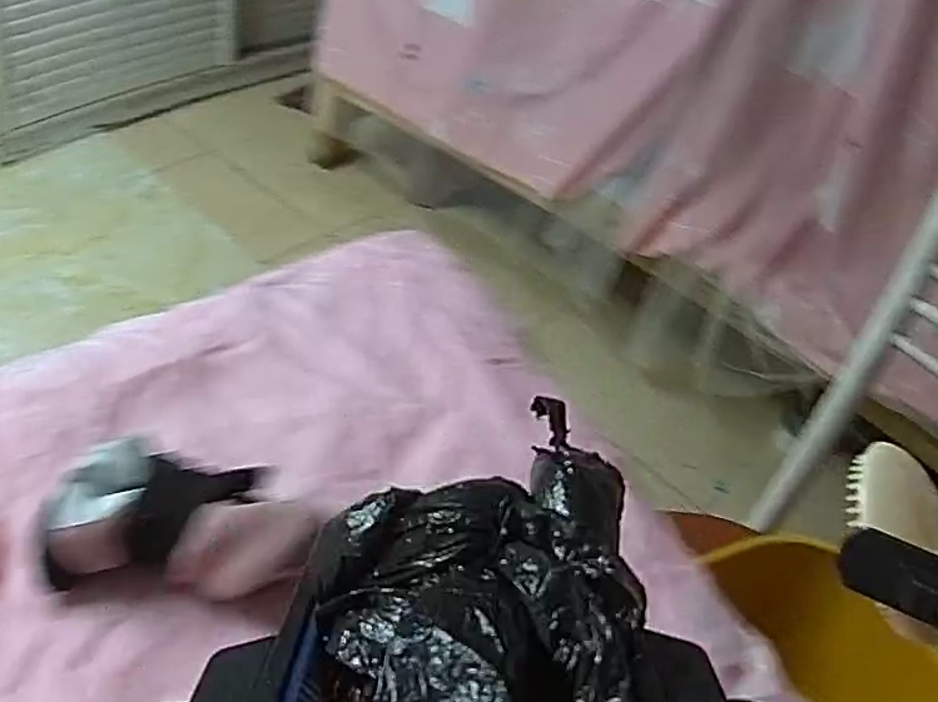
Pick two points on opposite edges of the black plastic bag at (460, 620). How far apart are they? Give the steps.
Real span ≈ 4.3 cm
Edge pixels: (318, 627), (643, 612)
Span in the image = √((643 − 318)² + (627 − 612)²) = 325 px
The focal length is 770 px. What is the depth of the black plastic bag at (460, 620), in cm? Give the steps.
Depth = focal length × real span ÷ span in the image = 770 × 4.3 ÷ 325 = 10.2 cm
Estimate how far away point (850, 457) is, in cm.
147.7
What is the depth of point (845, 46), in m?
1.112
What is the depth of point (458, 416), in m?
0.316
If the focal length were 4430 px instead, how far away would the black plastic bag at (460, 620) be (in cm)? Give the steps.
Depth = focal length × real span ÷ span in the image = 4430 × 4.3 ÷ 325 = 58.6 cm
